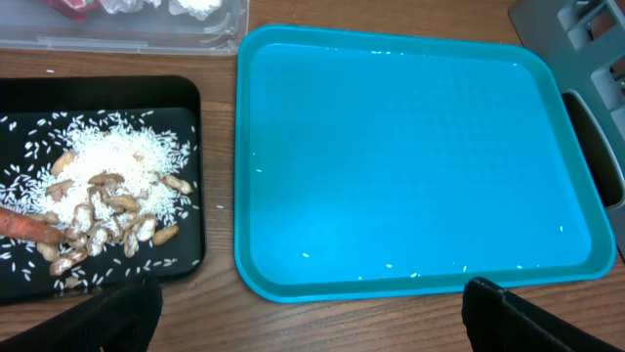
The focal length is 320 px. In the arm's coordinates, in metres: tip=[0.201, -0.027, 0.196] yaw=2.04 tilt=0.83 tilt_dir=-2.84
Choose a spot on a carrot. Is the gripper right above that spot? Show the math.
Carrot: at (20, 228)
Spot straight below the gripper: (271, 292)
Error right in the image ≈ -0.198 m
Error up in the image ≈ 0.044 m
Image right, in the arm's axes = (cos(yaw), sin(yaw)) = (cos(2.04), sin(2.04)) = (-0.452, 0.892)
Image up, in the arm's axes = (-sin(yaw), cos(yaw)) = (-0.892, -0.452)
Move = error right * image right + error up * image up = -0.198 * (-0.452, 0.892) + 0.044 * (-0.892, -0.452) = (0.050, -0.197) m
Goal = tip + move = (0.201, -0.027) + (0.050, -0.197) = (0.251, -0.224) m
Distance to move = sqrt(0.050^2 + (-0.197)^2) = 0.203 m
Lined up (within 0.02 m)? 0.203 >= 0.02, so no
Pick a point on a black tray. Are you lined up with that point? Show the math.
Black tray: at (33, 97)
Spot straight below the gripper: (271, 292)
Error right in the image ≈ -0.224 m
Error up in the image ≈ 0.163 m
Image right, in the arm's axes = (cos(yaw), sin(yaw)) = (cos(2.04), sin(2.04)) = (-0.452, 0.892)
Image up, in the arm's axes = (-sin(yaw), cos(yaw)) = (-0.892, -0.452)
Move = error right * image right + error up * image up = -0.224 * (-0.452, 0.892) + 0.163 * (-0.892, -0.452) = (-0.044, -0.273) m
Goal = tip + move = (0.201, -0.027) + (-0.044, -0.273) = (0.157, -0.300) m
Distance to move = sqrt((-0.044)^2 + (-0.273)^2) = 0.277 m
Lined up (within 0.02 m)? 0.277 >= 0.02, so no
